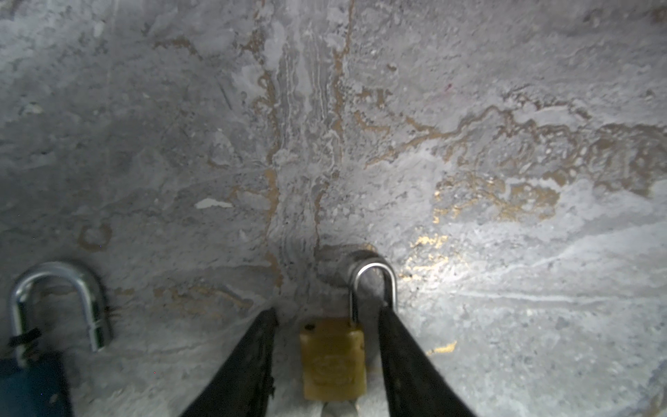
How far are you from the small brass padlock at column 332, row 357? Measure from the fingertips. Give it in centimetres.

0.9 centimetres

